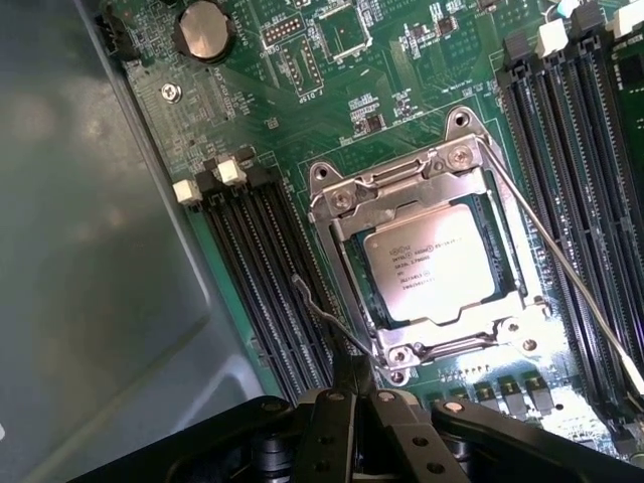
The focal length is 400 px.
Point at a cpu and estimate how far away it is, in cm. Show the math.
Position in the image: (433, 264)
Endpoints: (377, 287), (485, 248)
Apparent size = √((485 − 377)² + (287 − 248)²) = 115 px
Physical size ≈ 4.3 cm
Distance = focal length × physical size / apparent size = 400 × 4.3 / 115 = 15.0 cm
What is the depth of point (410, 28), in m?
0.141
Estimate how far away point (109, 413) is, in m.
0.110
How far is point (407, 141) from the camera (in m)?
0.151
